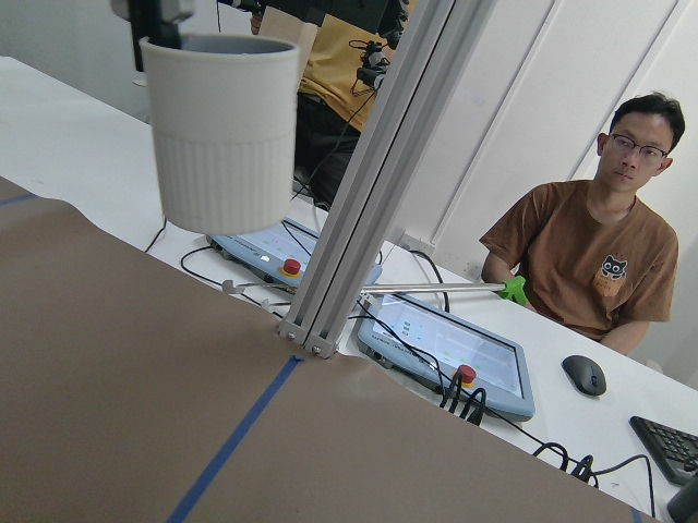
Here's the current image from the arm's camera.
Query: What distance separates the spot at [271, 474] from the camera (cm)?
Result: 41.0 cm.
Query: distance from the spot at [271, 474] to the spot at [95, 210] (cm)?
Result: 64.8 cm.
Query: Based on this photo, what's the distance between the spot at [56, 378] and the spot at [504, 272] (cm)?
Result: 132.3 cm.
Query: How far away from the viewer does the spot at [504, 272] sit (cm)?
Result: 152.8 cm.
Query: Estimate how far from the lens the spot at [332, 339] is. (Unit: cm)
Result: 55.4 cm.
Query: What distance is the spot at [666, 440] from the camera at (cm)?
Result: 88.1 cm.
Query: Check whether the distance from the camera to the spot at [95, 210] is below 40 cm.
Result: No.
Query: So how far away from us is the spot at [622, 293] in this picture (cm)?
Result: 144.1 cm.
